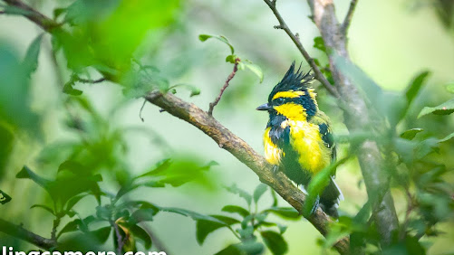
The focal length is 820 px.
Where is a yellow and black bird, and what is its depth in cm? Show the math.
Location: (300, 135)
Opposite edges: (284, 77), (329, 214)
Size in pixels = sqrt((329 - 284)**2 + (214 - 77)**2) = 144 px
True size ~ 12.6 cm
Distance = focal length * true size / size in pixels = 820 * 12.6 / 144 = 71.8 cm
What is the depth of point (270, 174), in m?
0.579
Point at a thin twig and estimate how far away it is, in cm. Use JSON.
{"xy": [284, 27], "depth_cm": 57.7}
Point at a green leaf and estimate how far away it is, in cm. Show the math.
Location: (319, 185)
Opposite edges: (303, 214), (346, 156)
Size in pixels = sqrt((346 - 303)**2 + (214 - 156)**2) = 72 px
True size ~ 4.3 cm
Distance = focal length * true size / size in pixels = 820 * 4.3 / 72 = 49.0 cm
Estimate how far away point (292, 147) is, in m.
0.704
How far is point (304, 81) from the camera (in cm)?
71.5
